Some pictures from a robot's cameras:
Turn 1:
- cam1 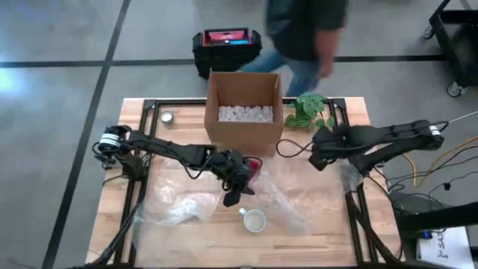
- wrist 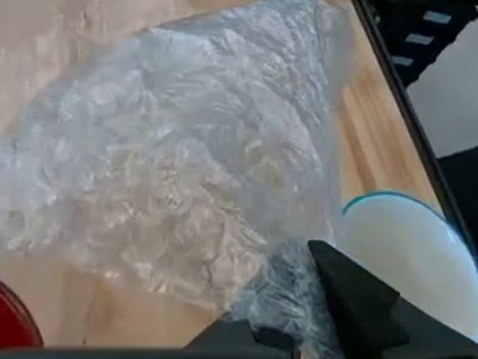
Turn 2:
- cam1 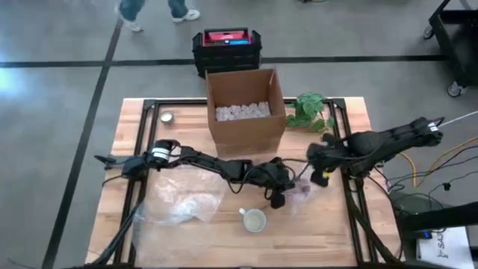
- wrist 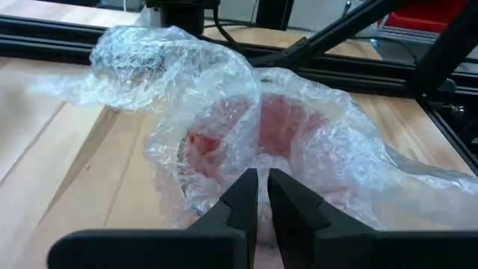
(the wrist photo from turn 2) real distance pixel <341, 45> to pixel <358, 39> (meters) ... 0.058
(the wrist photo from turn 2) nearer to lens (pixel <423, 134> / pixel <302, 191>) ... pixel <302, 191>
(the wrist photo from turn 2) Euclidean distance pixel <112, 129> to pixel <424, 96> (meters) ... 0.435
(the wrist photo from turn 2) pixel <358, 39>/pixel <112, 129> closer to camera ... pixel <112, 129>
